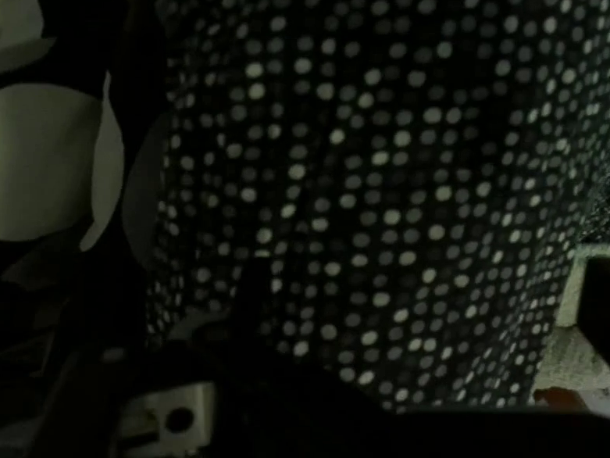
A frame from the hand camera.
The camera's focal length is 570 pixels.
Need depth of the pillow at pixel x=404, y=122 from the camera.
A. 30 cm
B. 16 cm
-> B.
Need depth of the point at x=387, y=8 from the camera.
A. 8 cm
B. 16 cm
-> B.
Need depth of the point at x=529, y=198 from the camera.
A. 35 cm
B. 19 cm
-> B.
Need depth of the point at x=185, y=16 from the camera.
A. 12 cm
B. 18 cm
C. 8 cm
-> B.
